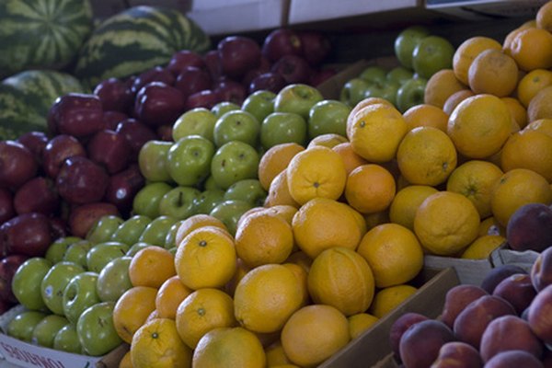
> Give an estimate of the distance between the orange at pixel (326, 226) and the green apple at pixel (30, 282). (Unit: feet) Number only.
1.7
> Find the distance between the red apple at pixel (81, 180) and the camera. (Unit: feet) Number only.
5.4
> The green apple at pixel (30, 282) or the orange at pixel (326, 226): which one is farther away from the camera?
green apple
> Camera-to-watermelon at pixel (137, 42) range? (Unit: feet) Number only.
7.0
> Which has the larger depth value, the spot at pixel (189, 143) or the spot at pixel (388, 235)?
spot at pixel (189, 143)
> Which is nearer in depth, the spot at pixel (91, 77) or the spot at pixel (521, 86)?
spot at pixel (521, 86)
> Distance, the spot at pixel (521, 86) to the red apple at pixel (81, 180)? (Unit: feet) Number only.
2.2
